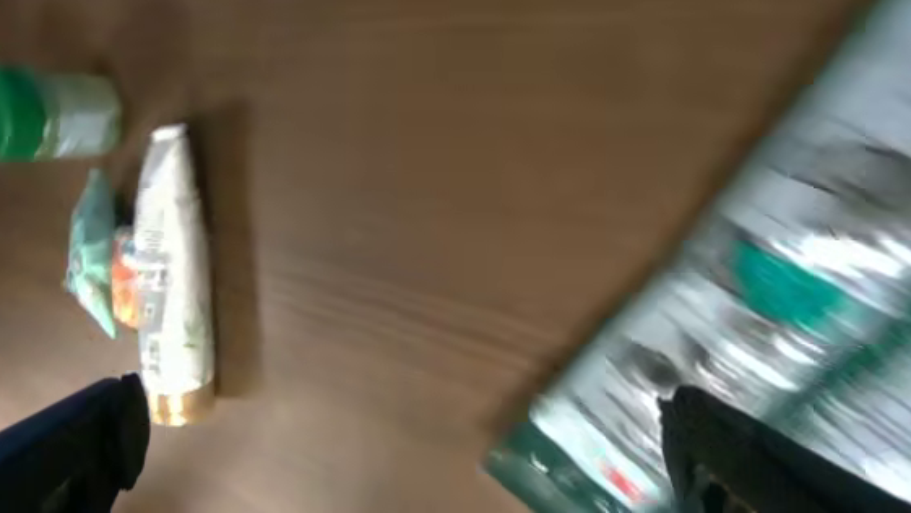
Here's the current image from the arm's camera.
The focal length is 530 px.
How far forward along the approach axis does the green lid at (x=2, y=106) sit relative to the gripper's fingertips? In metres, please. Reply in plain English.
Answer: Along the gripper's pointing direction, the green lid at (x=2, y=106) lies ahead of the fingertips by 0.278 m.
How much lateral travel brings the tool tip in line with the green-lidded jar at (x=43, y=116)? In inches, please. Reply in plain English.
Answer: In the left-right direction, the green-lidded jar at (x=43, y=116) is displaced from the claw by 9.7 in to the left.
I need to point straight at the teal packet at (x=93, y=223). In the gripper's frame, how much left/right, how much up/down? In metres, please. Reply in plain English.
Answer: In the gripper frame, pointing the fingers straight at the teal packet at (x=93, y=223) calls for a shift of 0.233 m to the left and 0.099 m down.
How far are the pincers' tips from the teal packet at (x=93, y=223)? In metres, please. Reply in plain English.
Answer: The teal packet at (x=93, y=223) is located 0.387 m from the end effector's fingertips.
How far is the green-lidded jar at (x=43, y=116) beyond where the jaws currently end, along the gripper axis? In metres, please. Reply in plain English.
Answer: The forward distance from the fingertips along the gripper's pointing direction to the green-lidded jar at (x=43, y=116) is 0.289 m.
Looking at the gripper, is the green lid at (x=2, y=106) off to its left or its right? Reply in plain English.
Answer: In this image, the green lid at (x=2, y=106) sits on the gripper's left.
